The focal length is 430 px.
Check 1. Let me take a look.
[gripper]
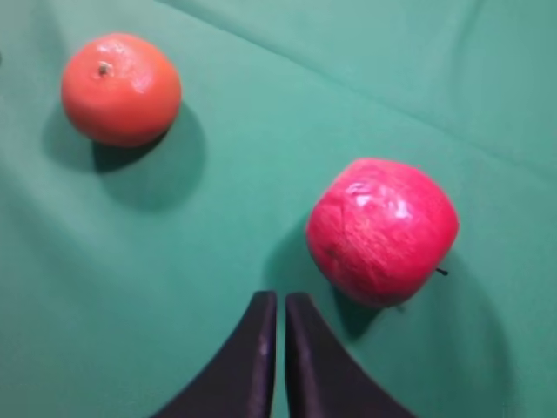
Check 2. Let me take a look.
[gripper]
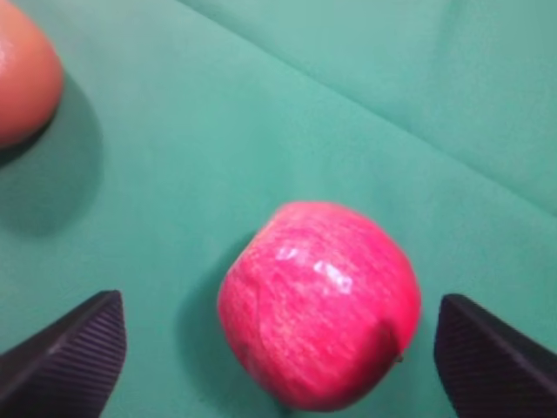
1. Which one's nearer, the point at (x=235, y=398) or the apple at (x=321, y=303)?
The apple at (x=321, y=303)
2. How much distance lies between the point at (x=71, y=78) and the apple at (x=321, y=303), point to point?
7.3 inches
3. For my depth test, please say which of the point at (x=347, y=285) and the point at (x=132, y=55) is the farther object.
The point at (x=132, y=55)
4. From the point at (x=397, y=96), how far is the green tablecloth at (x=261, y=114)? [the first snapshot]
3.9 inches
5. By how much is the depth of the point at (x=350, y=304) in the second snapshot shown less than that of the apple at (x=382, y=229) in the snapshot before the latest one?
2.5 inches
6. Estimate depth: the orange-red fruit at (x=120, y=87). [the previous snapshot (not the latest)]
10.6 inches
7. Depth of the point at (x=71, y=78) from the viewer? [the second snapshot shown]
9.2 inches
